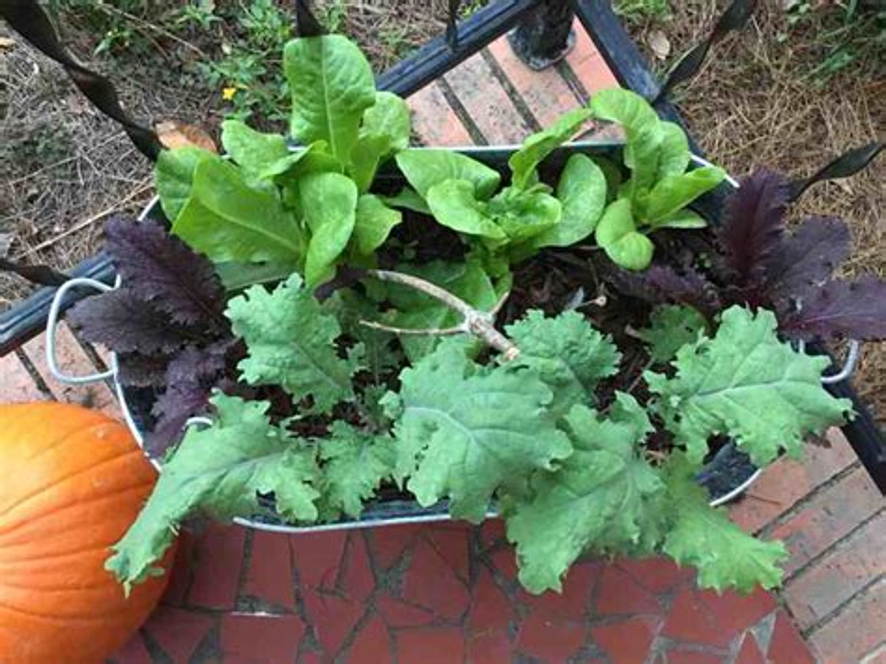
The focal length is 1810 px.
Which is larger in absolute terms, the plant stem at [457, 305] or the metal planter container? Answer: the metal planter container
How far are the plant stem at [457, 305] and the metal planter container at [406, 511] from each other? No need to be exact. Answer: roughly 0.2 m
Report the depth value at the red-purple leaf at [128, 324]. No need to be exact. Answer: roughly 1.5 m
checking depth order, the red brick at [791, 481] or the metal planter container nearer the camera? Answer: the metal planter container
